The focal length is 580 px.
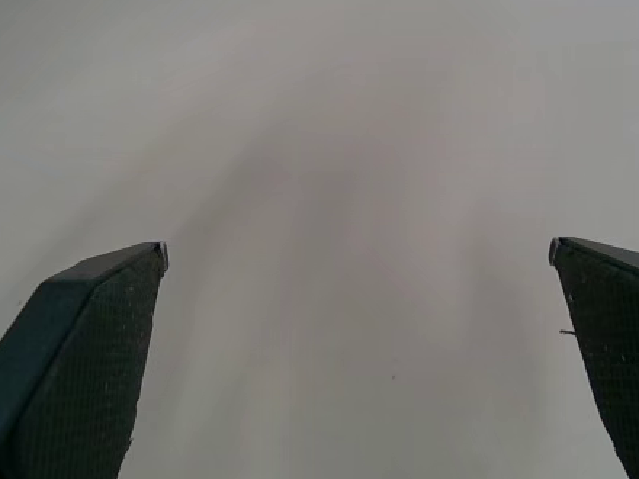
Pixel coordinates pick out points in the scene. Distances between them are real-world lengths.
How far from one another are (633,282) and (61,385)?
73mm

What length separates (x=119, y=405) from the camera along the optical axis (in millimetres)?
82

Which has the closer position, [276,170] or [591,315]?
[591,315]

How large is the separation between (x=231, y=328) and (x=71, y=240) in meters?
0.048

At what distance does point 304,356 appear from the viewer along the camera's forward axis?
0.138 m

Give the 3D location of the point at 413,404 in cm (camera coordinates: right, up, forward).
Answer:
(2.1, -3.6, 12.9)

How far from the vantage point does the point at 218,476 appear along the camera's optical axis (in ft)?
0.373

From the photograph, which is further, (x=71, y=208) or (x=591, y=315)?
(x=71, y=208)

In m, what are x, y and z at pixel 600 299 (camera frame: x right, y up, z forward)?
(0.042, -0.009, 0.086)

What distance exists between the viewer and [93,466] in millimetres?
73

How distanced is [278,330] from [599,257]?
0.077 m

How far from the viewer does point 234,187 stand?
0.548ft

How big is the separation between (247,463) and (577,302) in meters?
0.071

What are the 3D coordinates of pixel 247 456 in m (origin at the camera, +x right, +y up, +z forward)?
(-0.015, -0.044, 0.119)

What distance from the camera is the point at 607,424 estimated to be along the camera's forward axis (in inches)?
3.27

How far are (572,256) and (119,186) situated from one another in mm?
119

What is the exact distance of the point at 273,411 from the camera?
12.8cm

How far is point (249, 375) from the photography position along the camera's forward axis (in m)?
0.132

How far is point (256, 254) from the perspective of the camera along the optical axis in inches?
6.02

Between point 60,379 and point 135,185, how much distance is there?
4.09 inches
